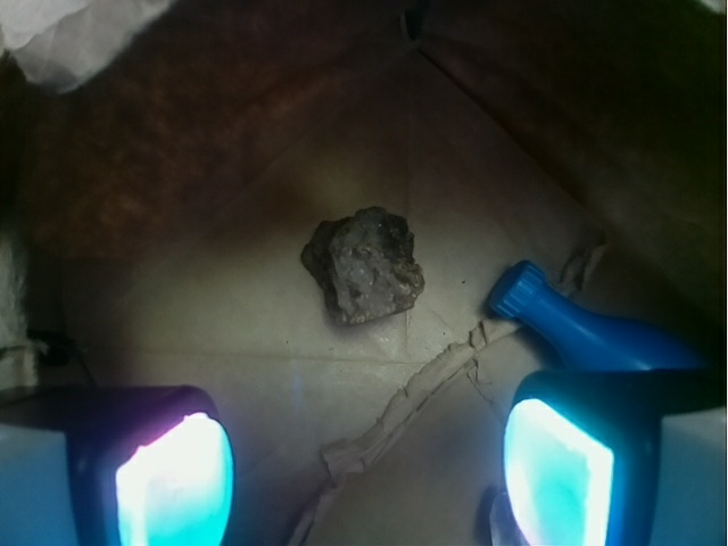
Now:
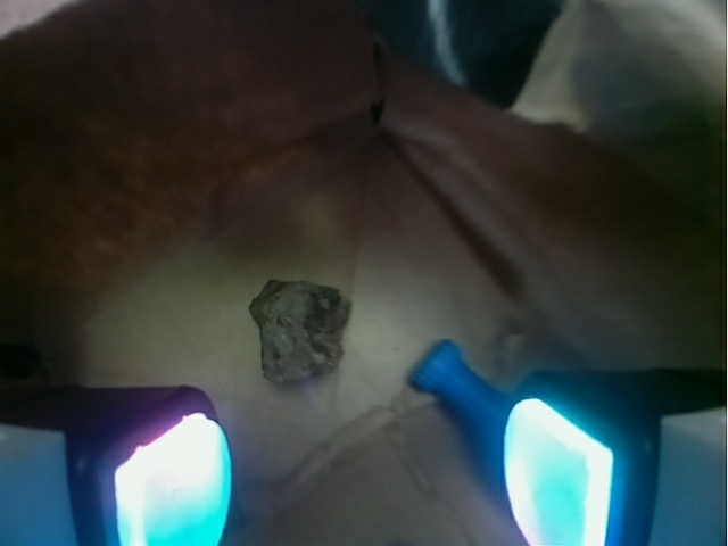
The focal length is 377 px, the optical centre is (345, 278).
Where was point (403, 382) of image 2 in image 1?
[478, 315]
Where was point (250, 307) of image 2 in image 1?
[302, 255]
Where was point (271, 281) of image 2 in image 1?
[322, 223]
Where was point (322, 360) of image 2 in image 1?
[408, 291]
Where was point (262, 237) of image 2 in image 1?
[302, 178]
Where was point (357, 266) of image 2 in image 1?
[411, 198]
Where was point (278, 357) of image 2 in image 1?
[357, 295]
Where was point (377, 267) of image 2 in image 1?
[432, 197]
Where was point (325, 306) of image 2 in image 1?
[396, 236]
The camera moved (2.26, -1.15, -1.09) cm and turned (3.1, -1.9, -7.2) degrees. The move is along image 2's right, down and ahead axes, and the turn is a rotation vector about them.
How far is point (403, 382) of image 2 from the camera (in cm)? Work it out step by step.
In image 1: (478, 315)
Lens distortion: small
Corrected for the turn = (478, 315) rotated by (-3.1, 1.9, 7.2) degrees = (486, 354)
Parallax in x = 486 - 403 = 83 px
Pixels from centre = 486 - 345 = 141 px
Depth = (focal length * move right - pixels from centre * move ahead) / parallax = (377 * 2.26 - 141 * (-1.09)) / 83 = (852.02 - (-153.69)) / 83 = 1005.71 / 83 = 12.1 cm
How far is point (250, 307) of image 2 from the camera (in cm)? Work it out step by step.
In image 1: (302, 255)
Lens distortion: small
Corrected for the turn = (302, 255) rotated by (-3.1, 1.9, 7.2) degrees = (317, 271)
Parallax in x = 317 - 250 = 67 px
Pixels from centre = 317 - 345 = -28 px
Depth = (focal length * move right - pixels from centre * move ahead) / parallax = (377 * 2.26 - (-28) * (-1.09)) / 67 = (852.02 - 30.52) / 67 = 821.5 / 67 = 12.3 cm
